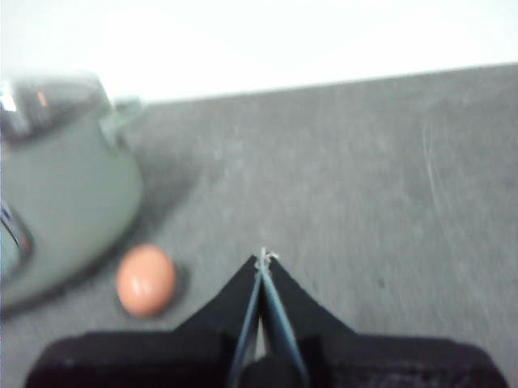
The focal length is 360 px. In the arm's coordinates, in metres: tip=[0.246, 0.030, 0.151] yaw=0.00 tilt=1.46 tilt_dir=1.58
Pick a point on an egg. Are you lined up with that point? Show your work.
Egg: at (146, 276)
Where the gripper would land if it went straight down: below the picture
Error right in the picture ≈ -0.102 m
Error up in the picture ≈ 0.114 m
Picture right, in the arm's axes = (cos(yaw), sin(yaw)) = (cos(0.00), sin(0.00)) = (1.000, 0.000)
Picture up, in the arm's axes = (-sin(yaw), cos(yaw)) = (0.000, 1.000)
Move = error right × picture right + error up × picture up = -0.102 × (1.000, 0.000) + 0.114 × (0.000, 1.000) = (-0.102, 0.114) m
Target = tip + move = (0.246, 0.030) + (-0.102, 0.114) = (0.144, 0.144) m
Distance to move = √((-0.102)² + 0.114²) = 0.153 m
Lined up (within 0.02 m)? 0.153 ≥ 0.02, so no
